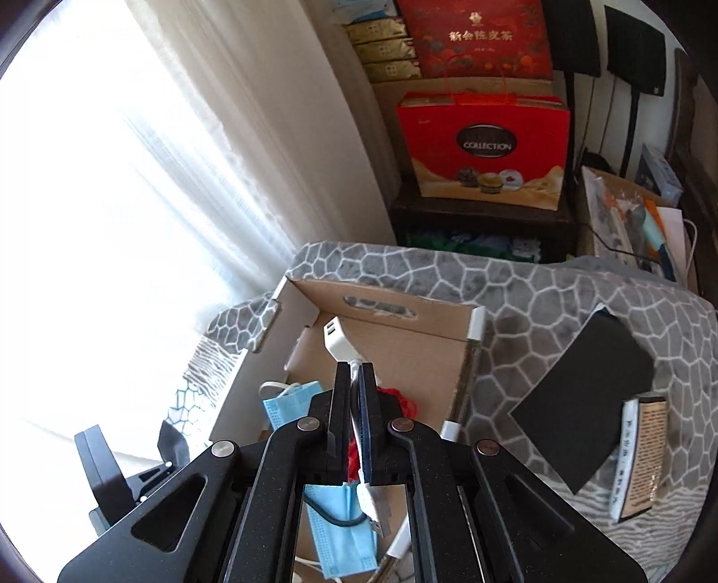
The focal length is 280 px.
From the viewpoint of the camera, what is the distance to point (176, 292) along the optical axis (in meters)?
0.398

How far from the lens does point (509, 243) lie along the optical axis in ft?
1.949

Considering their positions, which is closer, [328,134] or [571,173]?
[328,134]

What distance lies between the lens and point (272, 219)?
0.348 m

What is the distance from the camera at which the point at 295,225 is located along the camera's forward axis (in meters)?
0.366

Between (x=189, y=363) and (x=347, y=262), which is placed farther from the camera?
(x=189, y=363)

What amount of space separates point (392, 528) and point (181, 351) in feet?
1.525

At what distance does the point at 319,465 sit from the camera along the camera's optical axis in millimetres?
68

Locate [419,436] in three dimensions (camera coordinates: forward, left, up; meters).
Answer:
(0.073, -0.020, -0.041)

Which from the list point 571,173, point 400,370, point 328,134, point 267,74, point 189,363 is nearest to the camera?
point 400,370

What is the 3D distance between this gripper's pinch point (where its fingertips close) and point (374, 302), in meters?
0.112

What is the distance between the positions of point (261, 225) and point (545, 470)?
429 millimetres

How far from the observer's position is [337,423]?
0.083 meters

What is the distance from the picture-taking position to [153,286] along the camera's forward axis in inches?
14.33

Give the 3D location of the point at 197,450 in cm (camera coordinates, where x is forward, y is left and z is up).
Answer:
(33.3, 24.2, -23.8)

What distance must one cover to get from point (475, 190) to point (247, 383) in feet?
1.832

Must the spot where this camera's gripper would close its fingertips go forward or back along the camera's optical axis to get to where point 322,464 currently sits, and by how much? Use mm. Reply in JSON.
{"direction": "back", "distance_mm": 61}

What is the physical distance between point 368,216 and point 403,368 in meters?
0.372

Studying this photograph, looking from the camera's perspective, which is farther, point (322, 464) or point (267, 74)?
point (267, 74)

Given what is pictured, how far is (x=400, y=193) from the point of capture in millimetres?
642

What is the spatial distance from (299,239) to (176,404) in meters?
0.362

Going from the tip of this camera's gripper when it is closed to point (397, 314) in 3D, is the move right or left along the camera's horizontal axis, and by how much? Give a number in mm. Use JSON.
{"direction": "right", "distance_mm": 37}

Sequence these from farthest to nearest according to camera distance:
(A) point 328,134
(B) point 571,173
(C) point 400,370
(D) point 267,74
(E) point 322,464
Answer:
(B) point 571,173 → (A) point 328,134 → (D) point 267,74 → (C) point 400,370 → (E) point 322,464

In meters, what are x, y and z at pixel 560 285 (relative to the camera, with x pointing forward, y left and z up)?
(0.213, -0.202, 0.012)

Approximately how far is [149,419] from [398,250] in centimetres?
53.4

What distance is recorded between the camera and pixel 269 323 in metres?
0.248

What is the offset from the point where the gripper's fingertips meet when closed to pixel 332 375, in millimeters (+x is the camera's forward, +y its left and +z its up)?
(126, 20, -36)
